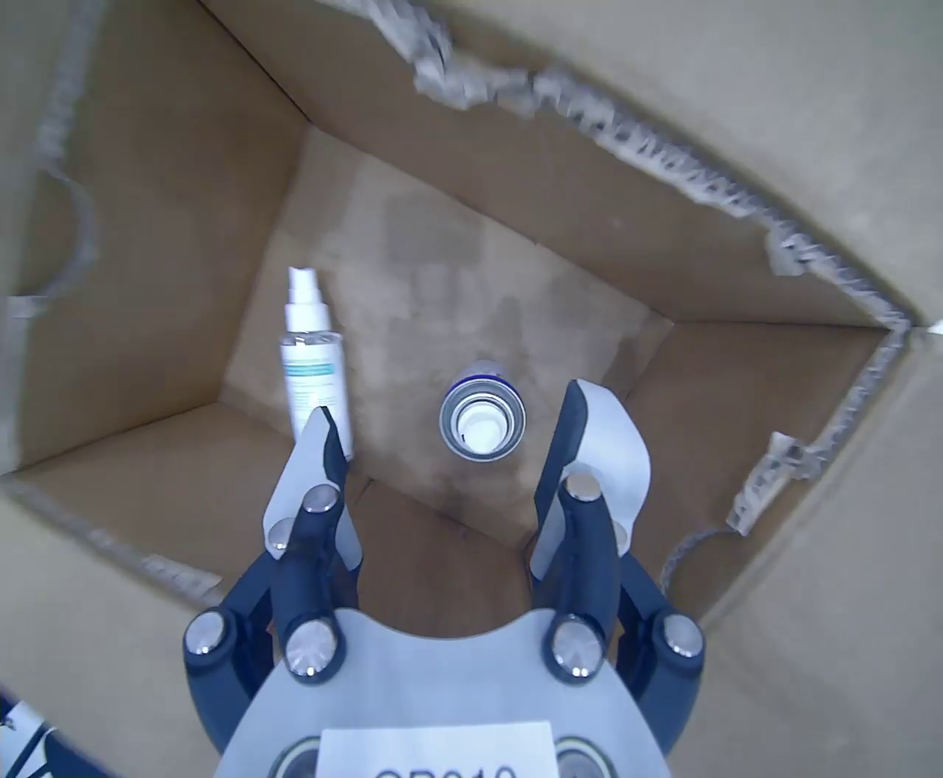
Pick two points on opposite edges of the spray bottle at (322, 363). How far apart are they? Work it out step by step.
Physical size ≈ 4.0 cm
Edge pixels: (283, 367), (344, 361)
Apparent size = √((344 - 283)² + (367 - 361)²) = 61 px
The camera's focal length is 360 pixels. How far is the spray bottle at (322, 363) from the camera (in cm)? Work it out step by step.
Depth = focal length · physical size / apparent size = 360 · 4.0 / 61 = 23.6 cm
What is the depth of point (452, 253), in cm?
25.4
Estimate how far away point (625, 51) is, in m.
0.087
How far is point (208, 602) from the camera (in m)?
0.150
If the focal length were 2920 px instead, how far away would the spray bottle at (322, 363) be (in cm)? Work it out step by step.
Depth = focal length · physical size / apparent size = 2920 · 4.0 / 61 = 191.5 cm
